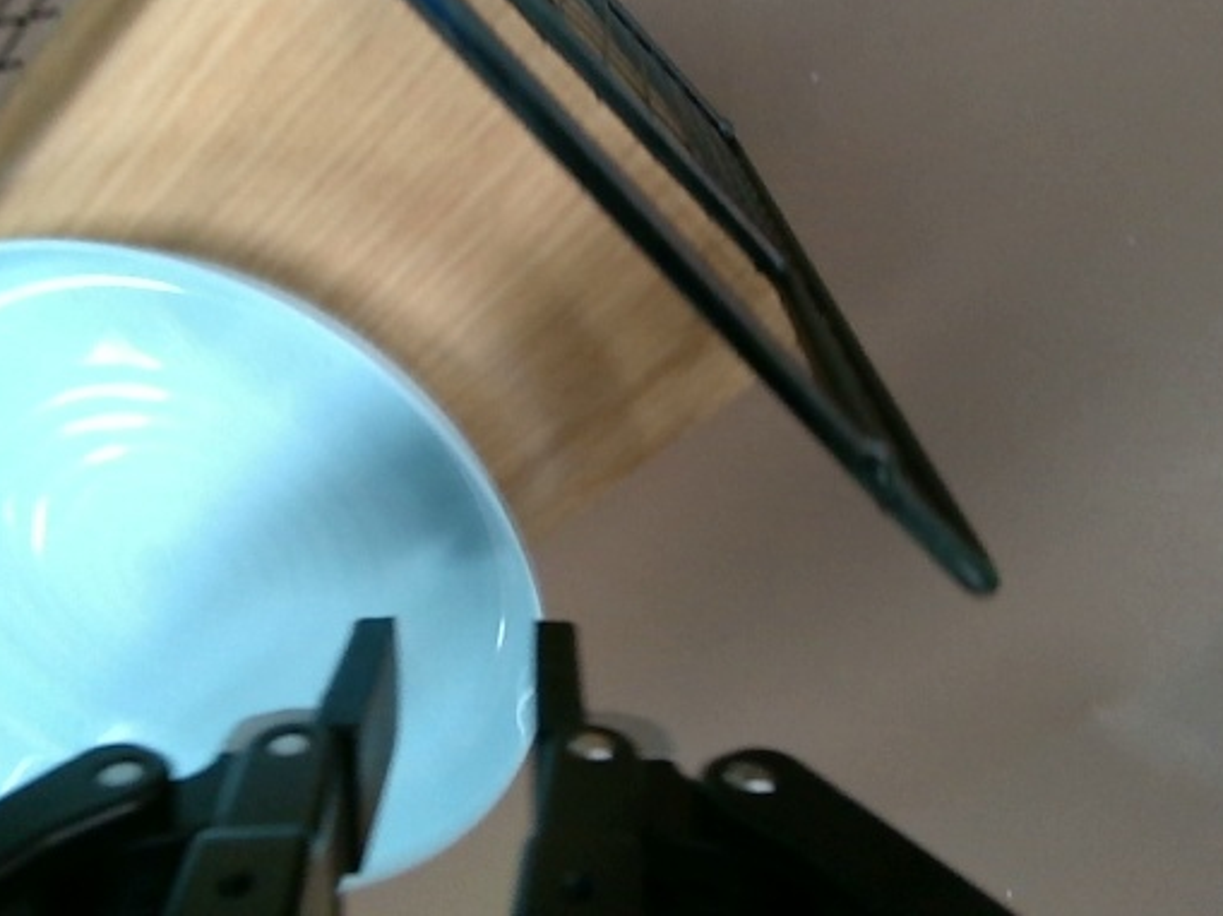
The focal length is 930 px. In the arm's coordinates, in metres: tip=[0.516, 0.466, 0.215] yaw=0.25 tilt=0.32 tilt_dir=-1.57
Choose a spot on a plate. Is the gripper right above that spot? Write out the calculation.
Plate: pixel (90, 494)
Going straight down, the gripper lands at: (495, 543)
Error right in the picture: about -0.098 m
Error up in the picture: about -0.001 m
Picture right, in the arm's axes = (cos(yaw), sin(yaw)) = (cos(0.25), sin(0.25)) = (0.969, 0.247)
Picture up, in the arm's axes = (-sin(yaw), cos(yaw)) = (-0.247, 0.969)
Move = error right * picture right + error up * picture up = -0.098 * (0.969, 0.247) + (-0.001) * (-0.247, 0.969) = (-0.095, -0.025) m
Target = tip + move = (0.516, 0.466) + (-0.095, -0.025) = (0.421, 0.441) m
Distance to move = sqrt((-0.095)^2 + (-0.025)^2) = 0.098 m
Lined up (within 0.02 m)? 0.098 >= 0.02, so no
